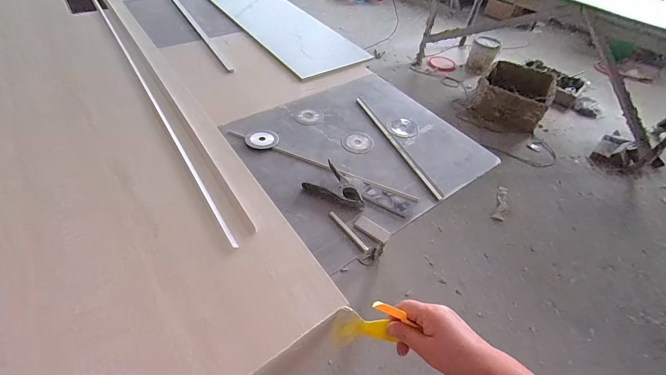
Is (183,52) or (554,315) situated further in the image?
(554,315)

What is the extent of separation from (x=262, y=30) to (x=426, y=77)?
1.554 m

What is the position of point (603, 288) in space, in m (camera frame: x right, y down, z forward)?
(1.357, 0.509, 1.542)

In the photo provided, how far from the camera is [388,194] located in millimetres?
791

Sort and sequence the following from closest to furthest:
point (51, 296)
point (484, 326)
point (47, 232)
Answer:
point (51, 296), point (47, 232), point (484, 326)

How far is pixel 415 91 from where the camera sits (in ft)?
8.457

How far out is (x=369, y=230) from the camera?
2.362 ft

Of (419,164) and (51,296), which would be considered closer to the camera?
(51,296)

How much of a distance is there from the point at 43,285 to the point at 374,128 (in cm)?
82.3

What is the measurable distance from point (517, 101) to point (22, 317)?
7.464ft

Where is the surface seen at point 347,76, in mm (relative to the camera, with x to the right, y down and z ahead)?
(54, -413, 1143)

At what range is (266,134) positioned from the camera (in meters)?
0.918

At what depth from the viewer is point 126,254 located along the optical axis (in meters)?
0.410

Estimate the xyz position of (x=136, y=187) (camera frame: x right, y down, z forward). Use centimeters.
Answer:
(-31.1, 0.0, 48.7)

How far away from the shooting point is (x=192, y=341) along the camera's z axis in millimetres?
352

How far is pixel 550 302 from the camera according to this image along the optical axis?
146.8 centimetres

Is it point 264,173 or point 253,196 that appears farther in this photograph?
point 264,173

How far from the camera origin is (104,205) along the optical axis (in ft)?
1.502

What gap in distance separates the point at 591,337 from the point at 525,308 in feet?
0.957

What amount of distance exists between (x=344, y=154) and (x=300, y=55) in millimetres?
550

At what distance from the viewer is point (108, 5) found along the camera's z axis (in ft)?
2.985

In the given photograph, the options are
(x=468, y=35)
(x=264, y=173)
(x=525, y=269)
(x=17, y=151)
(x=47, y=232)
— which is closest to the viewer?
(x=47, y=232)

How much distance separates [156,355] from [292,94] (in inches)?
34.48
